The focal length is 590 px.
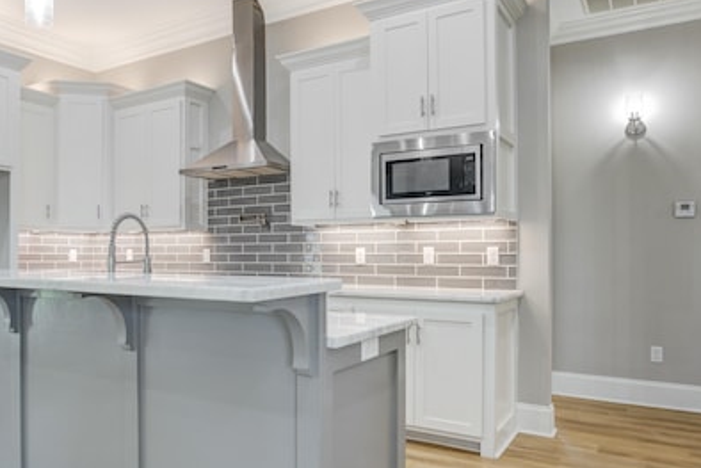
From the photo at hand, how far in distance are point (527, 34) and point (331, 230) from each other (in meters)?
1.85

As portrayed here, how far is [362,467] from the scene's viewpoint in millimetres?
1891

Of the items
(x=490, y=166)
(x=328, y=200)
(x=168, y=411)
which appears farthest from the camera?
(x=328, y=200)

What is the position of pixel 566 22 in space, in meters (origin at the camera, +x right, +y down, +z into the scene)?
(1.64, -1.64, 4.89)

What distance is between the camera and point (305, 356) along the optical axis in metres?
1.63

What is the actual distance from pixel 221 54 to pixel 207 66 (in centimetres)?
18

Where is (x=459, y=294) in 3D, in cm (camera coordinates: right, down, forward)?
(60, 35, 347)

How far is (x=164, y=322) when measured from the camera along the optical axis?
1908mm

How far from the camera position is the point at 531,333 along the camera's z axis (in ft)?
12.7

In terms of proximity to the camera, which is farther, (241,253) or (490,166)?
(241,253)

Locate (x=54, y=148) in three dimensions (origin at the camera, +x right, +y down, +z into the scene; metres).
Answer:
(-2.74, -0.79, 5.14)

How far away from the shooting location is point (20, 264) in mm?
5125

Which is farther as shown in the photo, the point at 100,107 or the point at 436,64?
the point at 100,107

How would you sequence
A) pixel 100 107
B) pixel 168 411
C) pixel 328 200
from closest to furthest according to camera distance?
pixel 168 411 < pixel 328 200 < pixel 100 107

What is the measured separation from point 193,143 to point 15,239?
1.67m

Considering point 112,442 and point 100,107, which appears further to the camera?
point 100,107

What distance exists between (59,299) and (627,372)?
419cm

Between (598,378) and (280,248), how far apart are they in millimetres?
2656

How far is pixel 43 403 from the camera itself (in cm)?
224

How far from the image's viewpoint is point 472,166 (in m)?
3.54

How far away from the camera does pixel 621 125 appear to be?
485 centimetres

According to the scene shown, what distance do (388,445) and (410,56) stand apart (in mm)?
2470

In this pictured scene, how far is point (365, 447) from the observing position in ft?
6.29
